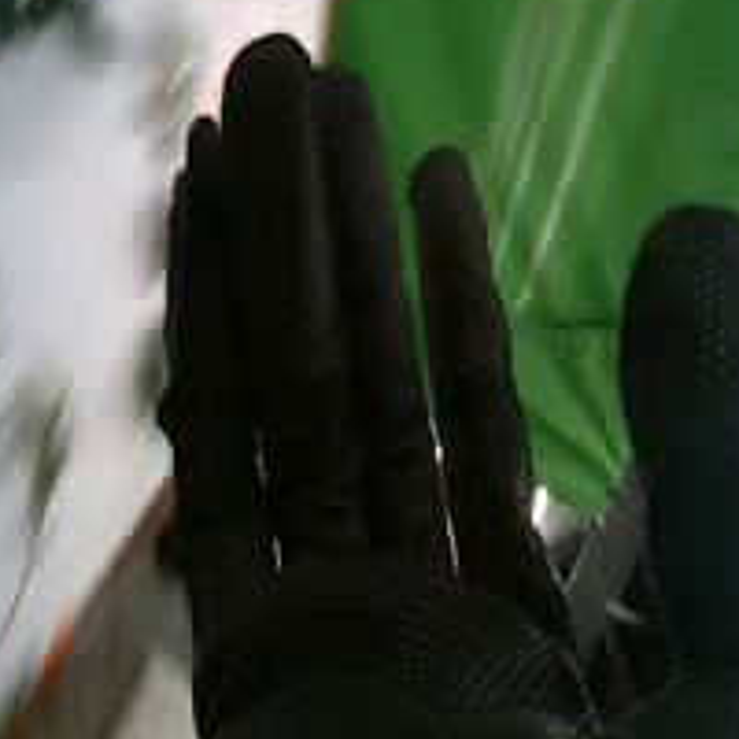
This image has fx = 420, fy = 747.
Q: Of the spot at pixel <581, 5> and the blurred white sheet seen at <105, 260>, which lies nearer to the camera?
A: blurred white sheet seen at <105, 260>
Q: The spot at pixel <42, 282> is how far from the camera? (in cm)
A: 19.0
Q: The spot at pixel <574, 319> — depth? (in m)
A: 1.350
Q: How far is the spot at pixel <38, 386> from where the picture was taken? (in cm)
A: 20.6
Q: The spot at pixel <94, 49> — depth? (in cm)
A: 17.9
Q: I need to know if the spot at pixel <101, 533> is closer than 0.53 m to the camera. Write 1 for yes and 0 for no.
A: 1
